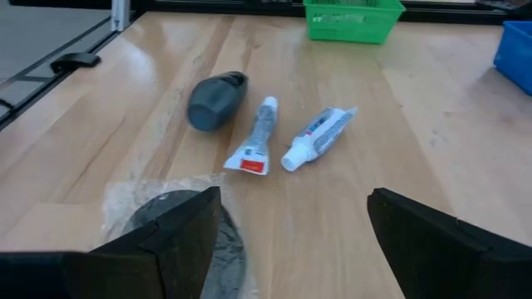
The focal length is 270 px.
L/R offset to the tube located at [314, 139] ... Right by 1.2 inches
L/R of the dark little bottle located at [219, 92] w.r.t. gripper ... Left
the dark little bottle located at [219, 92] distance from viewpoint ... 9.9 inches
